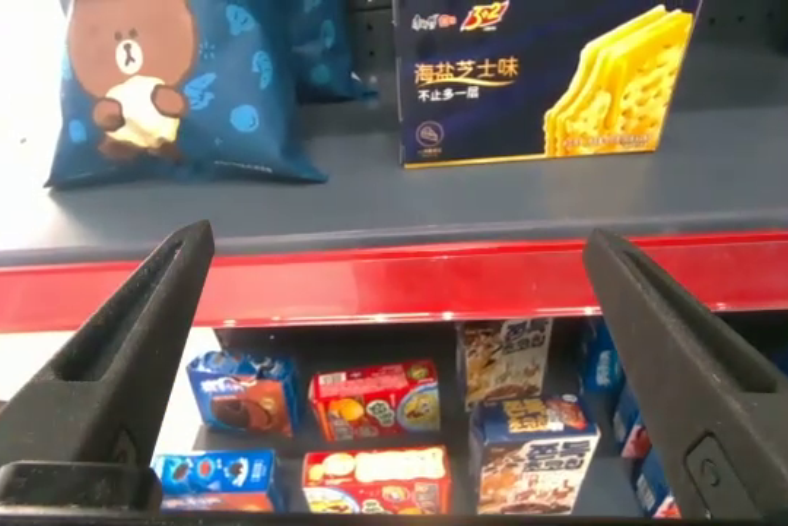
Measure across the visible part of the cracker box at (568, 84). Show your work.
Real span ≈ 16.4 cm
Edges: (397, 84), (676, 84)
Span in pixels = 676 - 397 = 279 px
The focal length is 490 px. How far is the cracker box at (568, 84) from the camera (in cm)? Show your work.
Depth = focal length · real span / span in pixels = 490 · 16.4 / 279 = 28.8 cm
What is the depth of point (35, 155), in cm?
38.1
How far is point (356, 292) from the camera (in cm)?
26.6
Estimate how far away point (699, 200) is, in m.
0.268
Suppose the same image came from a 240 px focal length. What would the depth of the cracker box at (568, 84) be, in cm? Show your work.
Depth = focal length · real span / span in pixels = 240 · 16.4 / 279 = 14.1 cm
